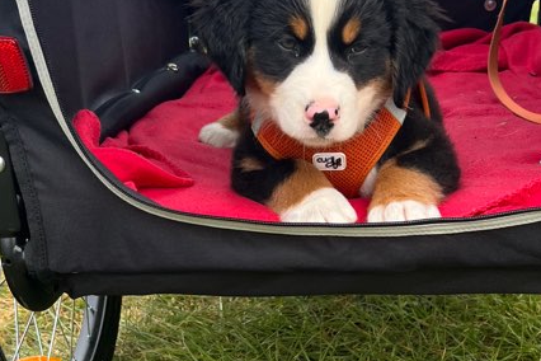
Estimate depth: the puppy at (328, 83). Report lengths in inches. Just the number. 46.2
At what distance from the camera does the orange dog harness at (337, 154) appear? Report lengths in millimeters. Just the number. 1220
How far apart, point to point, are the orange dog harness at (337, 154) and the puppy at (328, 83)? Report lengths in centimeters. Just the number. 7.6
